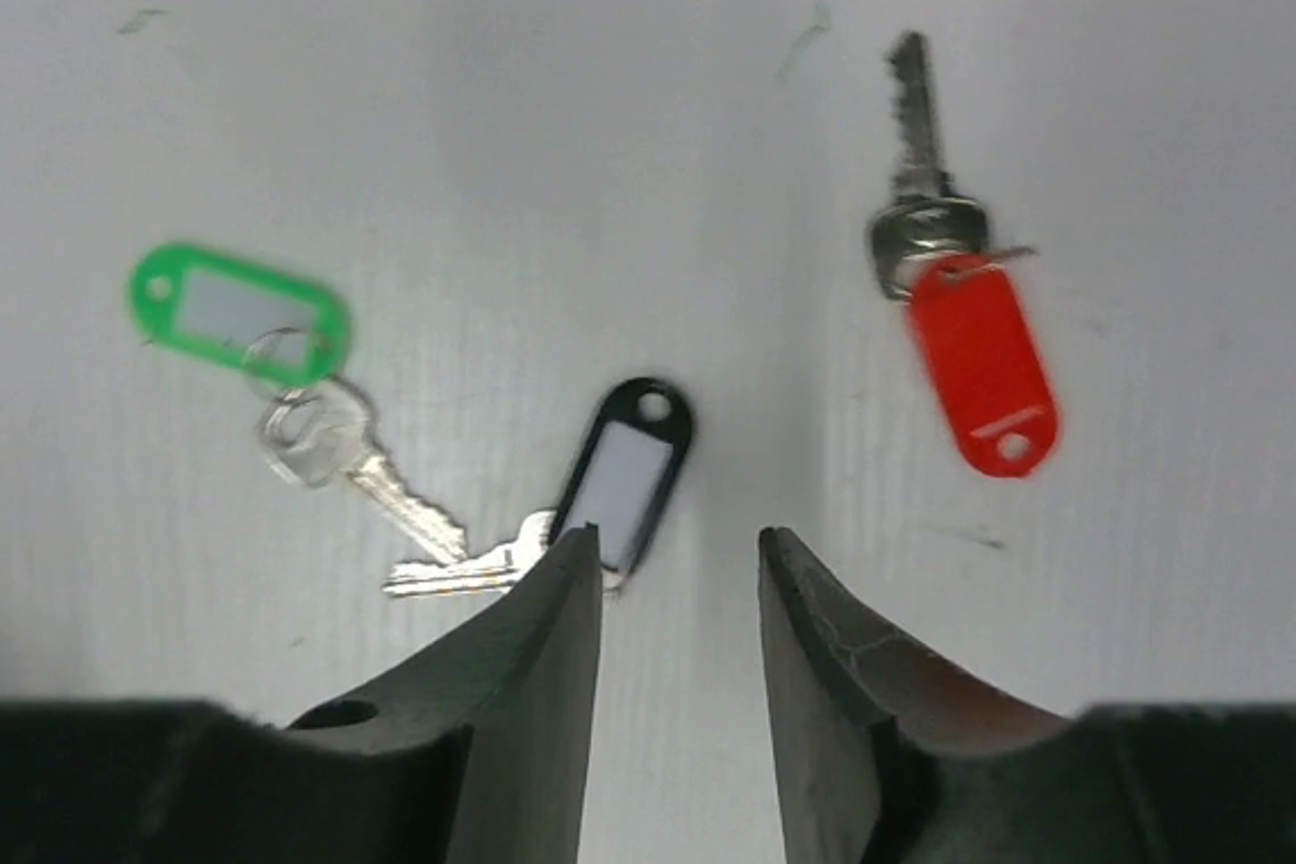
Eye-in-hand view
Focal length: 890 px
Which vertical edge of the picture, left or right, is furthest from the green-tagged key at (203, 303)? Right.
A card covers exactly one half of the image, left or right. Which half must it be if the bare silver key at (314, 430) is showing? Right.
If a robot wrongly reported which side of the bare silver key at (314, 430) the red oblong plastic tag at (967, 317) is on, what did it report, right or left? Left.
If the picture were reflected across its vertical centre line, is the red oblong plastic tag at (967, 317) then to the left or right of the green-tagged key at (203, 303)? Left.
